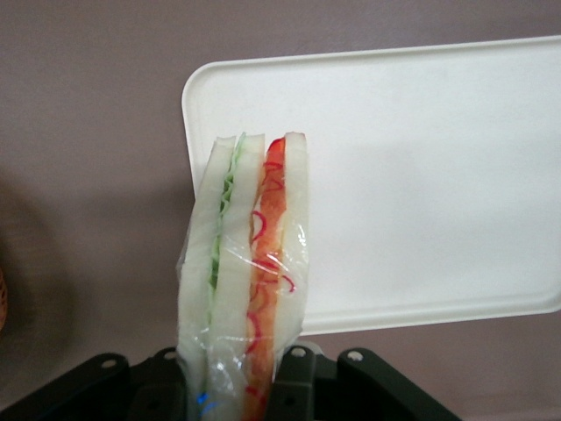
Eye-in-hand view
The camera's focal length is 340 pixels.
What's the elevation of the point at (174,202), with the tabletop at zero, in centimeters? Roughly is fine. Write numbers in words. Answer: zero centimetres
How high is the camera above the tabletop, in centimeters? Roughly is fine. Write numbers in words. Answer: thirty-three centimetres
